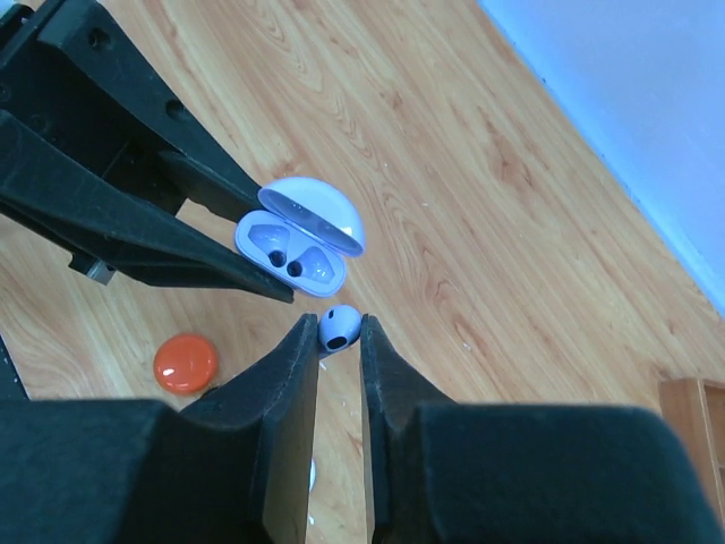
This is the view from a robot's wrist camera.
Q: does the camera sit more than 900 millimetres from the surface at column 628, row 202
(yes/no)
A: No
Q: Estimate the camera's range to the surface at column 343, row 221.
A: Approximately 17 centimetres
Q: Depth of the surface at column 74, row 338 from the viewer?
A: Approximately 36 centimetres
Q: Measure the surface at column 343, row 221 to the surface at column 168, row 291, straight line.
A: Approximately 28 centimetres
